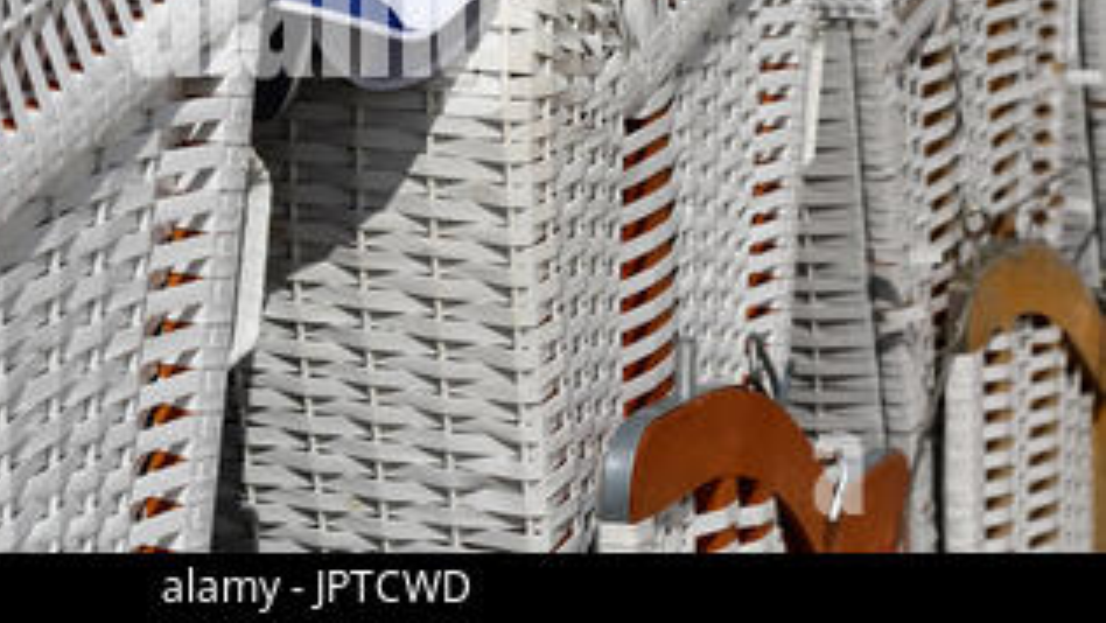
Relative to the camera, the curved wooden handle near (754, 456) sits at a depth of 3.057 m.
